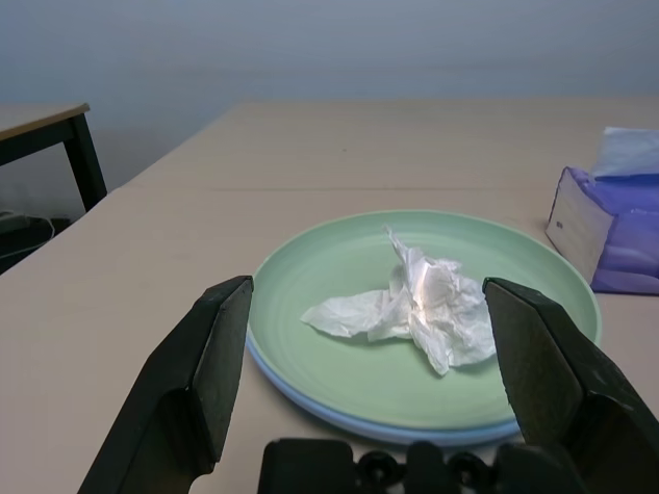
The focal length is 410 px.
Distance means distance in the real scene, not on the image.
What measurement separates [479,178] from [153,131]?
4.340 ft

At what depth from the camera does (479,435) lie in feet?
0.503

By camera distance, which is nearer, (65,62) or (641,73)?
(641,73)

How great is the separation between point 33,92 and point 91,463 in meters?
1.686

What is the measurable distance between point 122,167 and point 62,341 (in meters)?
1.482

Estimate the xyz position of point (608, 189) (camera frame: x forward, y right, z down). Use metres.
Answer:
(0.266, 0.183, -0.038)

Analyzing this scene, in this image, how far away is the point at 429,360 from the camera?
0.203 m

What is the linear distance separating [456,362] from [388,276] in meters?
0.092

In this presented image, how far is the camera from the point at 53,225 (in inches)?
66.85

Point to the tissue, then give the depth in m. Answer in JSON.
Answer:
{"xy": [413, 308], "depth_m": 0.214}

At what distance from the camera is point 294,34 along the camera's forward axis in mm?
1255

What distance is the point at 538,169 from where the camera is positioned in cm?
48.9

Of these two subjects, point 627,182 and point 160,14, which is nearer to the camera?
point 627,182

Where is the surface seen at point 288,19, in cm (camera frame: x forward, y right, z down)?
(123.4, -12.3, -69.0)

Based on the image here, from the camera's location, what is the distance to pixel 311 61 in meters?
1.292

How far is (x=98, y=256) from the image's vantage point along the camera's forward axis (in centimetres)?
33.9

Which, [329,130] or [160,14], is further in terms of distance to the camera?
[160,14]

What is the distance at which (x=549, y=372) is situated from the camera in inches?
3.34
